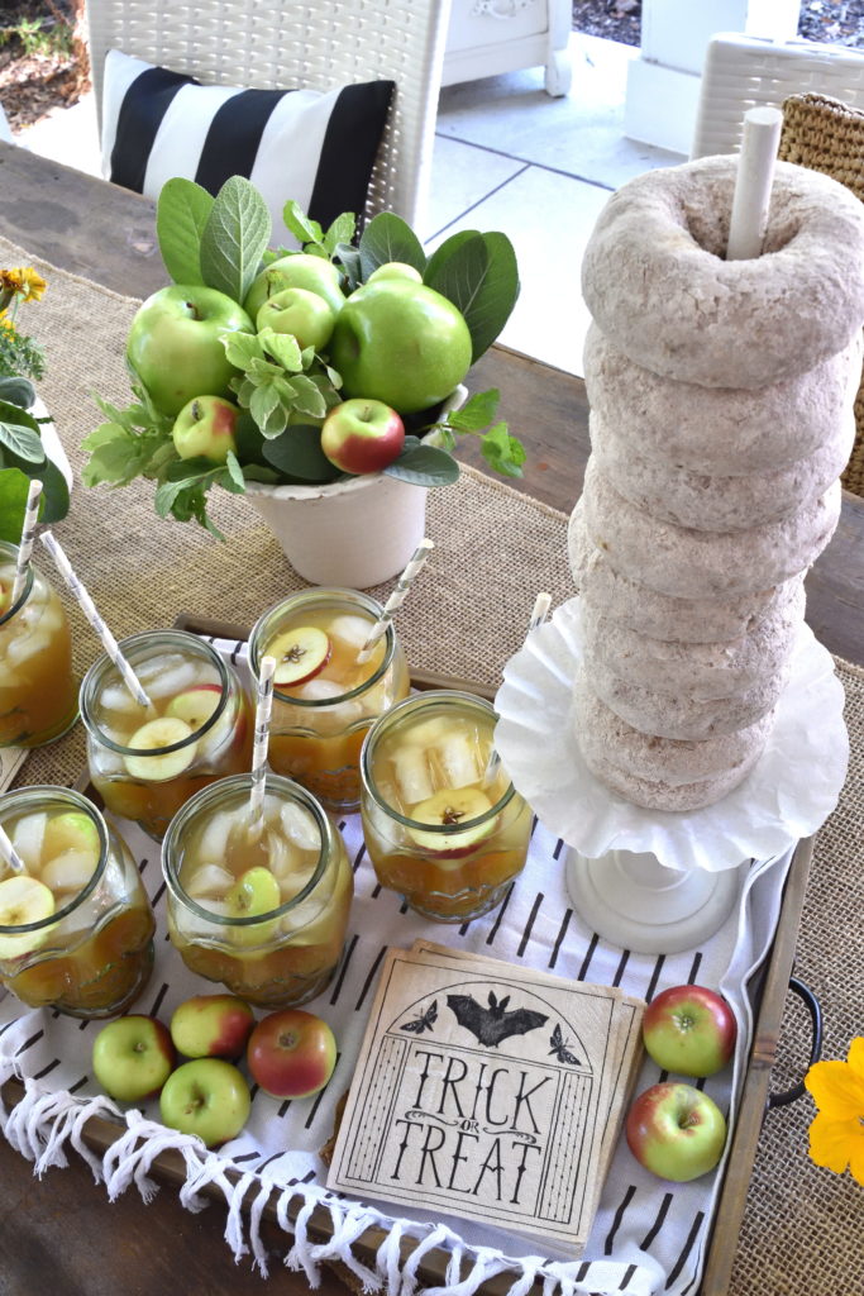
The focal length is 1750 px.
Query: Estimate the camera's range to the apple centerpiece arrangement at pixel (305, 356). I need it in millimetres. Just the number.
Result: 1001
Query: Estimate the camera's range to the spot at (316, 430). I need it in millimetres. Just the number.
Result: 1014
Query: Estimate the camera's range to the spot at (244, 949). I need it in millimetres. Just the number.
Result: 877
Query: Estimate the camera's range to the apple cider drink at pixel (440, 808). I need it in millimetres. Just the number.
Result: 916
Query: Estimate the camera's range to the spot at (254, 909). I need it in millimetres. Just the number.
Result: 879
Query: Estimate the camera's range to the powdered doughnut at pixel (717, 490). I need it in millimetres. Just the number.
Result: 727
